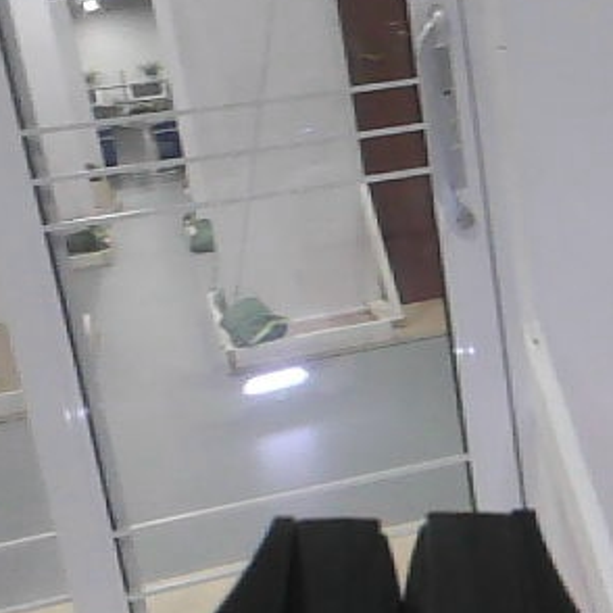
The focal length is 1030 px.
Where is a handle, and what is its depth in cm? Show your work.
Location: (434, 36)
Endpoints: (429, 16), (459, 231)
Span in pixels = √((459 − 429)² + (231 − 16)²) = 217 px
True span ≈ 29.9 cm
Depth = focal length × true span ÷ span in pixels = 1030 × 29.9 ÷ 217 = 141.9 cm
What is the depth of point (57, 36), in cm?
133.4
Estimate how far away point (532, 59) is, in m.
1.508
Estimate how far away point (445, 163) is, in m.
1.453
